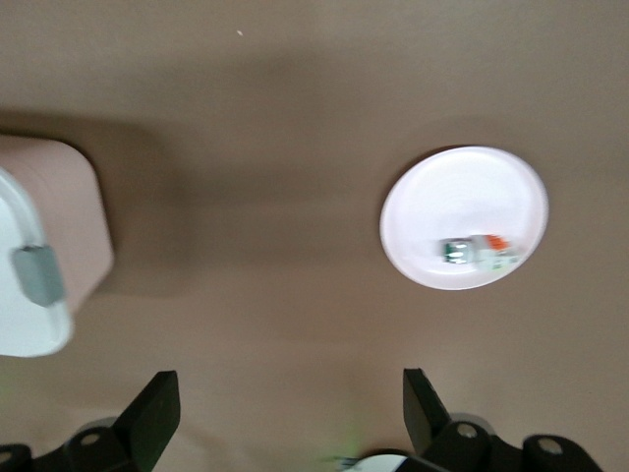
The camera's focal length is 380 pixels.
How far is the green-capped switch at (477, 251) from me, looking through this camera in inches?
Roughly 17.5 in from the viewpoint.

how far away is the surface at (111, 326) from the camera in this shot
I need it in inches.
23.8 in from the camera.

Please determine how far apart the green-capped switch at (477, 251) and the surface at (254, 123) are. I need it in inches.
Looks like 11.7 in.

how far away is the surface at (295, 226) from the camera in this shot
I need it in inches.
About 19.2 in.

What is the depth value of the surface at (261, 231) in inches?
That's 19.6 in.

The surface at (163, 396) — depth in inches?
5.2 in from the camera.

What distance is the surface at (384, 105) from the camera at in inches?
16.2 in.

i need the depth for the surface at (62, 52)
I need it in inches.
It's roughly 16.4 in from the lens.

